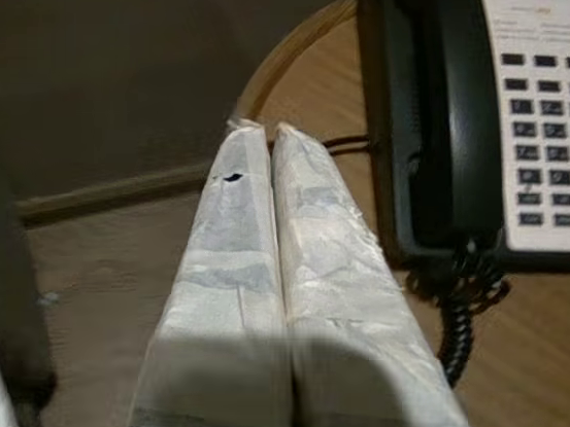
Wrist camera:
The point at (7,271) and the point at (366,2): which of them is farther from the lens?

The point at (7,271).

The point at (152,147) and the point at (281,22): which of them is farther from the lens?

The point at (152,147).

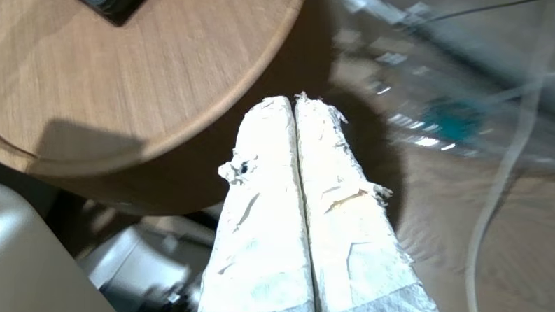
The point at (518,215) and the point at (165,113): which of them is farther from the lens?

The point at (518,215).

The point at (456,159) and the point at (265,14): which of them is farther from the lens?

The point at (456,159).

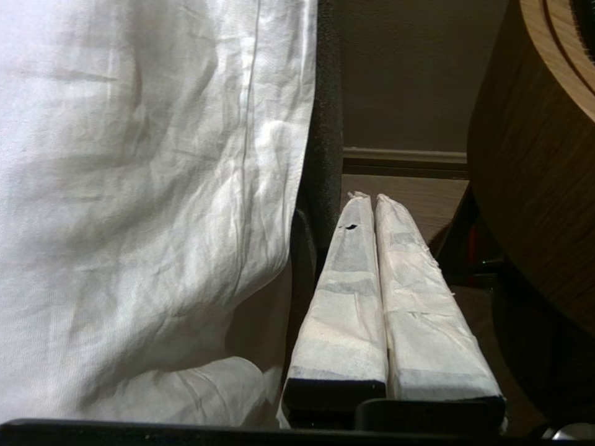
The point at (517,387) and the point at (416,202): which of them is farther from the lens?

The point at (416,202).

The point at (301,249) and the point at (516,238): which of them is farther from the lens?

The point at (301,249).

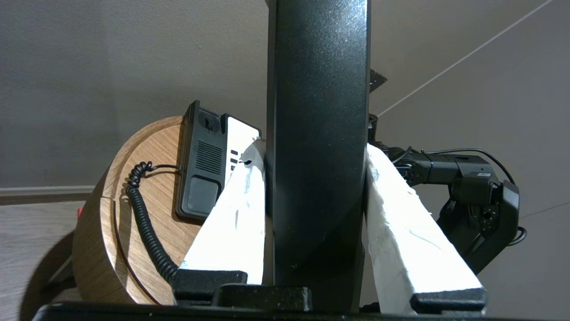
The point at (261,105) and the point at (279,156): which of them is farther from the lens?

The point at (261,105).

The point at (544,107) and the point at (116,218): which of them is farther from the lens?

The point at (544,107).

